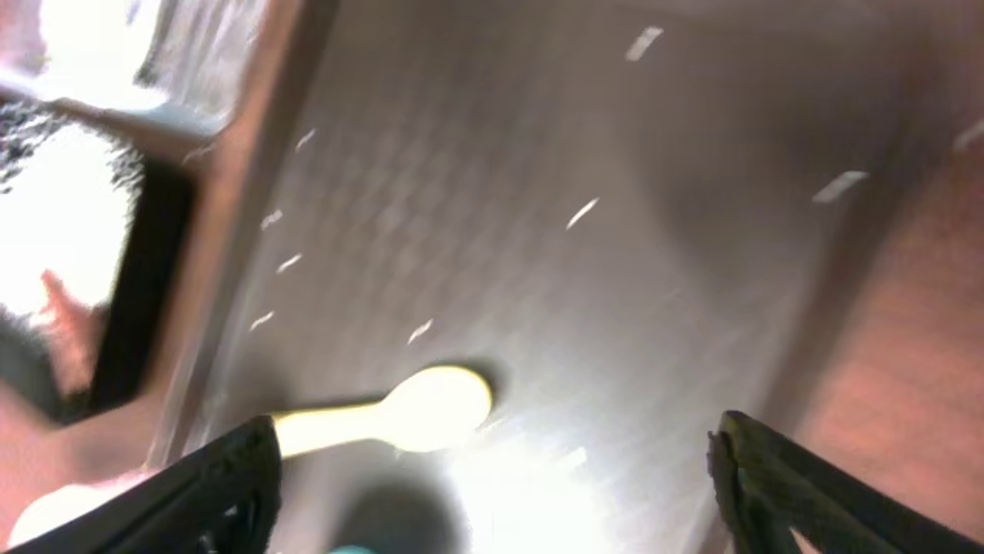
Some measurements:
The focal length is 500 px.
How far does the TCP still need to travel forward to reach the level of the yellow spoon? 12.0 centimetres
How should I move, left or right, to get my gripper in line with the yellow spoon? left
